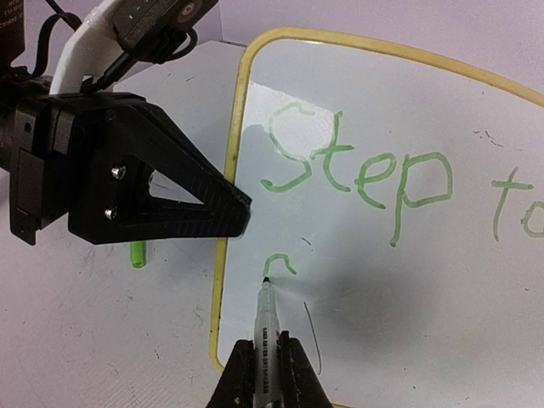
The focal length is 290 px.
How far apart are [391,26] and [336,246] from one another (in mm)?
487

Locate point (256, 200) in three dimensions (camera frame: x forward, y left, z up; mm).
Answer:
(136, 4, 1)

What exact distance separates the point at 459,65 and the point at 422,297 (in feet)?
0.353

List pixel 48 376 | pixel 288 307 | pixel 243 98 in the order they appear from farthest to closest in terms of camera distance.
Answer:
1. pixel 48 376
2. pixel 288 307
3. pixel 243 98

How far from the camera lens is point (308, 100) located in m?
0.116

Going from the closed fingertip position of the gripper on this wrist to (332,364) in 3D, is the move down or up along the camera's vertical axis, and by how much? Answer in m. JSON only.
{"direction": "down", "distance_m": 0.043}

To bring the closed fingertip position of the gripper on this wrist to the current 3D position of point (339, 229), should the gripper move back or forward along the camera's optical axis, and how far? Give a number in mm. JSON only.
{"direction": "forward", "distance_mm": 34}

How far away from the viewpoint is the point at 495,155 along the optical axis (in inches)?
3.82

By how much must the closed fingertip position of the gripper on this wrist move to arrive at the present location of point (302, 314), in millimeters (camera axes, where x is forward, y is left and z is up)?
(53, -17, -7)

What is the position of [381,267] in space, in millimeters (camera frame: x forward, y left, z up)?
(127, -54, -30)

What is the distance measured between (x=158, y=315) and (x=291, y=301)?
14.7 centimetres

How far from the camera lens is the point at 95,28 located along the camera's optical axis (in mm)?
96

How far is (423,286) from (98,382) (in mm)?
255

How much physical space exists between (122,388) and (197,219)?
17.7 centimetres

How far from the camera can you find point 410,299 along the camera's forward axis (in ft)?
0.414

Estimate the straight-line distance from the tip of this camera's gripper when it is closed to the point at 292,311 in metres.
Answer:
0.056

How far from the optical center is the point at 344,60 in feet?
0.351

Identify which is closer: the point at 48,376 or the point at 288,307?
the point at 288,307

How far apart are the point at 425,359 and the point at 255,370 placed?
0.372 ft

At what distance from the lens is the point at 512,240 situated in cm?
10.3

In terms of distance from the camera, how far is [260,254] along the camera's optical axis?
0.471 feet

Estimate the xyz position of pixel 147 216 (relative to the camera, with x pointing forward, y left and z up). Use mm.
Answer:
(138, 58, -7)

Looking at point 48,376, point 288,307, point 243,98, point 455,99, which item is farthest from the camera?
point 48,376

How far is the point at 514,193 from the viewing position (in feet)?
0.320

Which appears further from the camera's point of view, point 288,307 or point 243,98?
point 288,307

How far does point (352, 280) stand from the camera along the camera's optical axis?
5.23 inches
